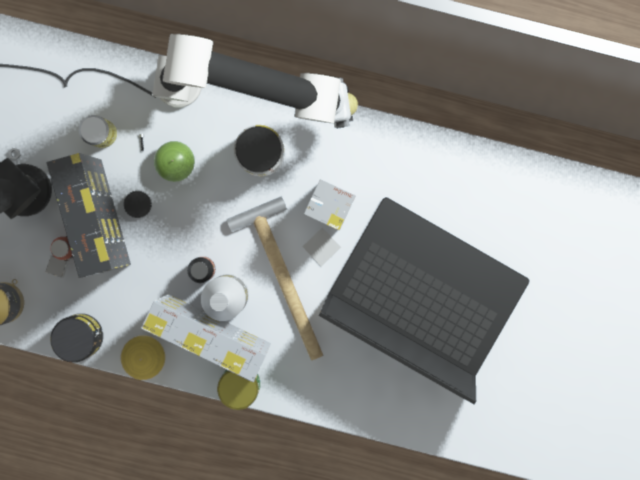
### For this image, determine the depth of the box at [329, 204]. Give it in m.
Somewhere near 2.99 m.

### How much distance separates the camera from the hammer at [278, 266] (m)?
3.17 m or so.

### What's the actual width across the box at [329, 204] (m)?
Just about 0.07 m.

